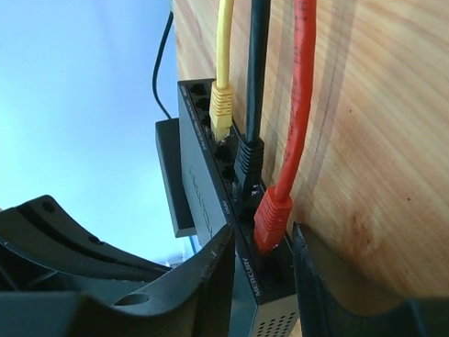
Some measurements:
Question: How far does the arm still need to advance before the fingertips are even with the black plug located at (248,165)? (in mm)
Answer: approximately 25 mm

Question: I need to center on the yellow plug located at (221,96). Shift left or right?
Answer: left

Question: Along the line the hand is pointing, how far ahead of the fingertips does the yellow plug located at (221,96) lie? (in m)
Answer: approximately 0.067 m

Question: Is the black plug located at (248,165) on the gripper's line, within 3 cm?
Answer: yes

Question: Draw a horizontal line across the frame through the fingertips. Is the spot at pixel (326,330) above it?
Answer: no

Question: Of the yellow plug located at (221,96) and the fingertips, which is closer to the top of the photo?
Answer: the yellow plug located at (221,96)

